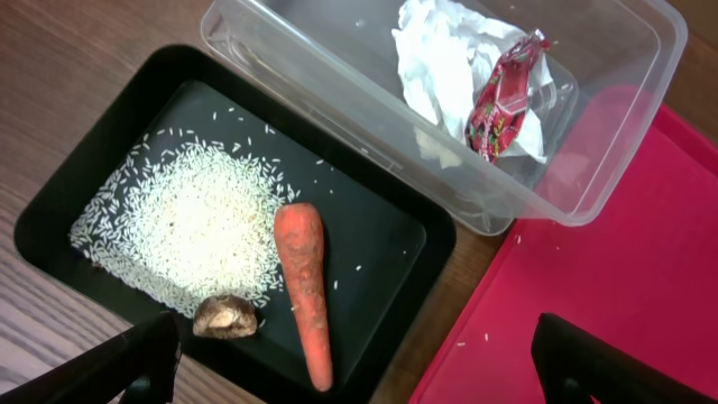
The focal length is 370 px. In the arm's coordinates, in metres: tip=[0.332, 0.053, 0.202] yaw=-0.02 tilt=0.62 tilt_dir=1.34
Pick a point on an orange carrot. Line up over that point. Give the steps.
Orange carrot: pixel (305, 285)
Where the gripper would land: (320, 282)
Error right in the picture ≈ -0.011 m
Error up in the picture ≈ -0.002 m
Picture right, in the arm's axes = (cos(yaw), sin(yaw)) = (cos(-0.02), sin(-0.02)) = (1.000, -0.020)
Picture up, in the arm's axes = (-sin(yaw), cos(yaw)) = (0.020, 1.000)
Move = error right · picture right + error up · picture up = -0.011 · (1.000, -0.020) + (-0.002) · (0.020, 1.000) = (-0.011, -0.002) m
Goal = tip + move = (0.332, 0.053) + (-0.011, -0.002) = (0.321, 0.051) m
Distance to move = √((-0.011)² + (-0.002)²) = 0.011 m
Lined up to begin with (within 0.02 m)? 0.011 < 0.02, so yes
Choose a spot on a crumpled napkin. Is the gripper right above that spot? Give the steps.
Crumpled napkin: pixel (450, 62)
Where the gripper would land: (320, 282)
Error right in the picture ≈ 0.098 m
Error up in the picture ≈ 0.177 m
Picture right, in the arm's axes = (cos(yaw), sin(yaw)) = (cos(-0.02), sin(-0.02)) = (1.000, -0.020)
Picture up, in the arm's axes = (-sin(yaw), cos(yaw)) = (0.020, 1.000)
Move = error right · picture right + error up · picture up = 0.098 · (1.000, -0.020) + 0.177 · (0.020, 1.000) = (0.102, 0.175) m
Goal = tip + move = (0.332, 0.053) + (0.102, 0.175) = (0.434, 0.228) m
Distance to move = √(0.102² + 0.175²) = 0.203 m
Lined up (within 0.02 m)? 0.203 ≥ 0.02, so no
